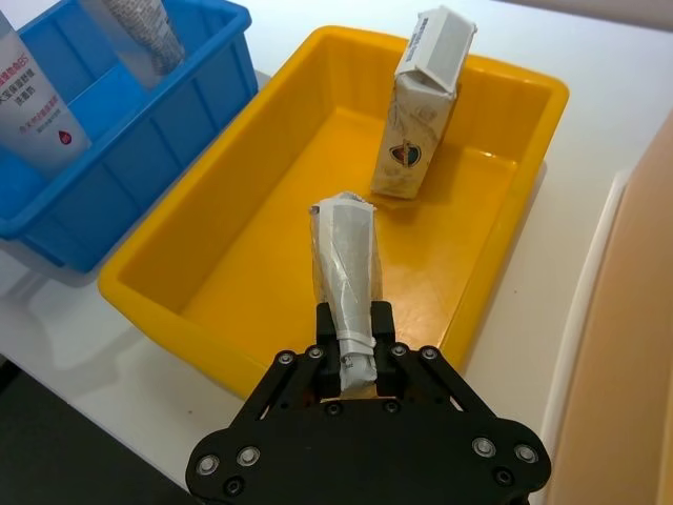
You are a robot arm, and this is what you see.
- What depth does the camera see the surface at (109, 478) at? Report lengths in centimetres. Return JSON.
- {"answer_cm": 87.5}
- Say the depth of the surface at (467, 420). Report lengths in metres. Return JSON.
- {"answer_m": 0.112}
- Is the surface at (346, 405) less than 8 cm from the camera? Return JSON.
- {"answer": false}
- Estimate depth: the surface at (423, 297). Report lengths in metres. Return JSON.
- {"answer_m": 0.260}
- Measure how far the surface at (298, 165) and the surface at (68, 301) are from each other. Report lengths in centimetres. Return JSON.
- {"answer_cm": 19.1}
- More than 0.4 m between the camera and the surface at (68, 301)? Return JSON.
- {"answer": false}
